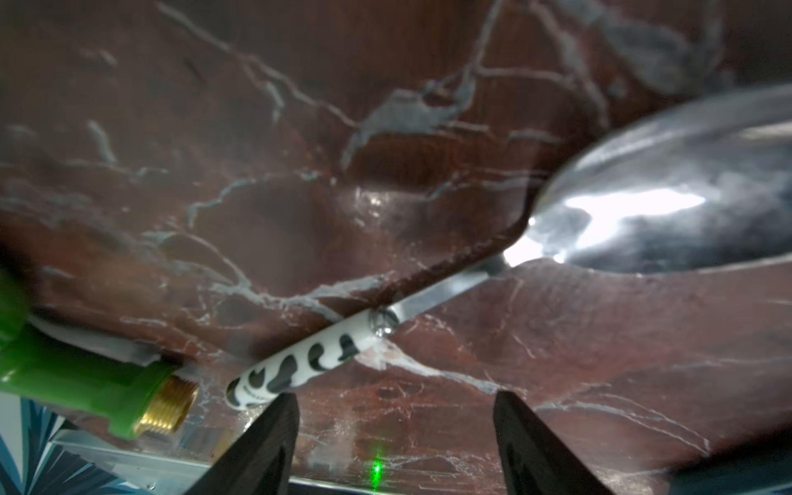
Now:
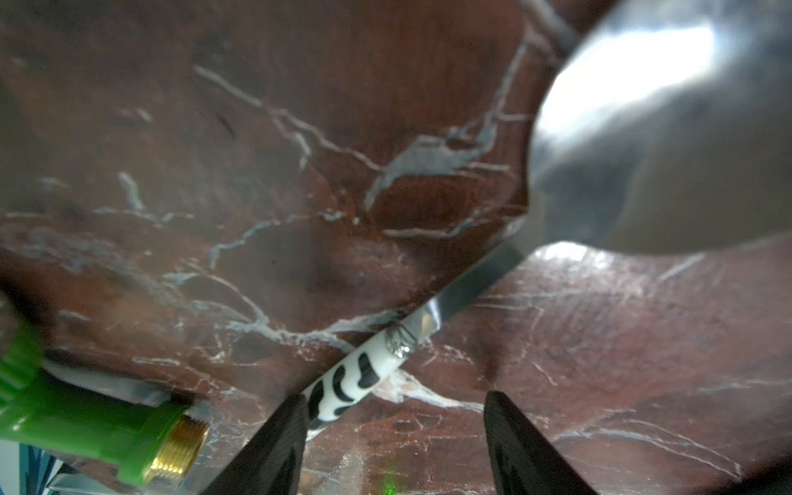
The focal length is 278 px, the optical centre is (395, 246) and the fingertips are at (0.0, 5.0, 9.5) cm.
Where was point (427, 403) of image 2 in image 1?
[409, 372]
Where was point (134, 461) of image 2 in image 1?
[124, 415]
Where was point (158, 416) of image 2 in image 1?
[147, 375]
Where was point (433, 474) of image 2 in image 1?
[417, 440]
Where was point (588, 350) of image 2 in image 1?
[567, 323]
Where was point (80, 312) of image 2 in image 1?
[63, 269]
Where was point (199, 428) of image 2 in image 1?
[188, 388]
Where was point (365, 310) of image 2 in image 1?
[346, 276]
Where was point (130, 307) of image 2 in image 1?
[113, 265]
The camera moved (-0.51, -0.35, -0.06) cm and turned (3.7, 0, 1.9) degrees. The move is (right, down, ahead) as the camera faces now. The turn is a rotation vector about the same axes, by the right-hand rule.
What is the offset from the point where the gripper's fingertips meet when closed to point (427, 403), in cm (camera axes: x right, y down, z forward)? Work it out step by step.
In image 1: (409, 372)
Lens distortion: small
Without the rotation = (409, 372) rotated by (-3.7, 0, -1.9) degrees = (414, 394)
Shift in x = 414 - 427 = -13 px
Pixels from centre = 414 - 395 = 19 px
Depth = (focal length * move right - pixels from centre * move ahead) / shift = (278 * (-0.51) - 19 * (-0.06)) / (-13) = (-141.78 - (-1.14)) / (-13) = -140.64 / (-13) = 10.8 cm
Right of the camera ~ 1.2 cm
Down from the camera ~ 5.7 cm
Offset = (right, down, depth) - fingertips = (1.2, 5.7, 10.8) - (0.0, 5.0, 9.5) = (1.2, 0.7, 1.3) cm
Between the fingers? maybe
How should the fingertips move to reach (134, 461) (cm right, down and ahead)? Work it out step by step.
In image 1: (124, 415)
Lens distortion: small
Without the rotation = (124, 415) rotated by (-3.7, 0, -1.9) degrees = (118, 450)
Shift in x = 118 - 134 = -16 px
Pixels from centre = 118 - 395 = -277 px
Depth = (focal length * move right - pixels from centre * move ahead) / shift = (278 * (-0.51) - (-277) * (-0.06)) / (-16) = (-141.78 - 16.62) / (-16) = -158.4 / (-16) = 9.9 cm
Right of the camera ~ -9.4 cm
Down from the camera ~ 7.2 cm
Offset = (right, down, depth) - fingertips = (-9.4, 7.2, 9.9) - (0.0, 5.0, 9.5) = (-9.4, 2.2, 0.4) cm
Between the fingers? no
